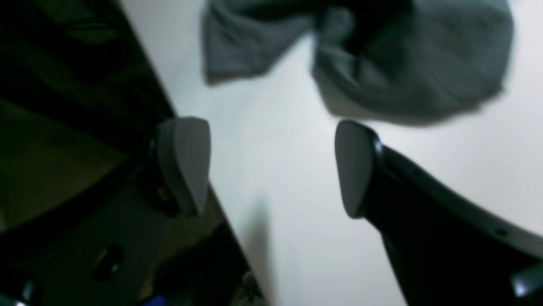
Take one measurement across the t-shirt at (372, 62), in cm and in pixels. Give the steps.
Real span: about 24.1 cm
Edges: (204, 62), (508, 62)
Span in pixels = 508 - 204 = 304 px
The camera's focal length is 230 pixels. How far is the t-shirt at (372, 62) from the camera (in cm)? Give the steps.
Distance from the camera = focal length * real span / span in pixels = 230 * 24.1 / 304 = 18.2 cm
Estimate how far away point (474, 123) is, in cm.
18.5
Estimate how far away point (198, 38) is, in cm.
20.9
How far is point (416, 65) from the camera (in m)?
0.173
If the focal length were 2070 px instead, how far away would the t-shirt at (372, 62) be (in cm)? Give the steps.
Distance from the camera = focal length * real span / span in pixels = 2070 * 24.1 / 304 = 164.1 cm
